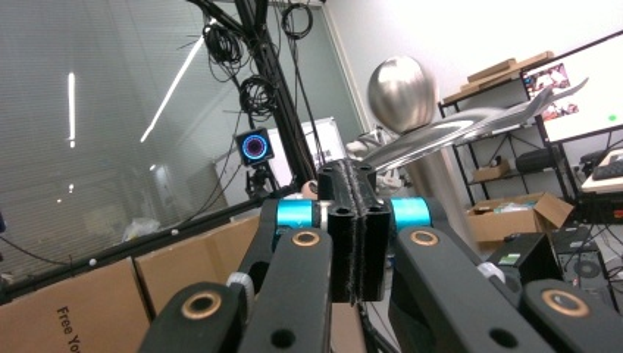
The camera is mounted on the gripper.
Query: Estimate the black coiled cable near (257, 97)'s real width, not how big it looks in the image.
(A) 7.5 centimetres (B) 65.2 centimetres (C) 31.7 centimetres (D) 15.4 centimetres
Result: (D)
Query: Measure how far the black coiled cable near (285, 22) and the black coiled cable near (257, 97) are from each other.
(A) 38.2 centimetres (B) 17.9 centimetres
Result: (A)
